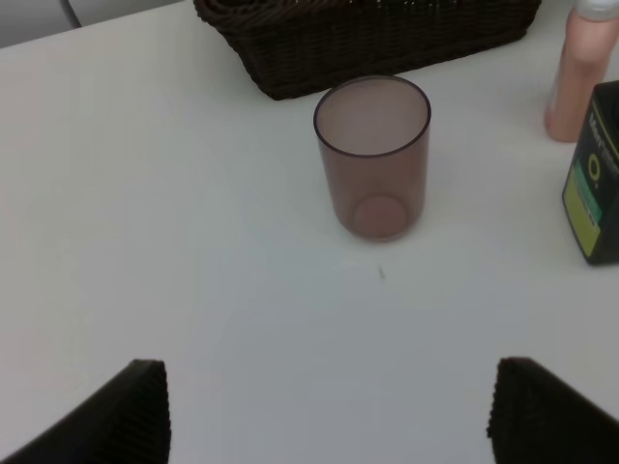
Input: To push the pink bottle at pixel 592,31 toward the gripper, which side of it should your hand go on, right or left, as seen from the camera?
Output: Right.
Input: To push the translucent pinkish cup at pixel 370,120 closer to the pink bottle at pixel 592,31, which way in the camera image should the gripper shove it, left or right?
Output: Right.
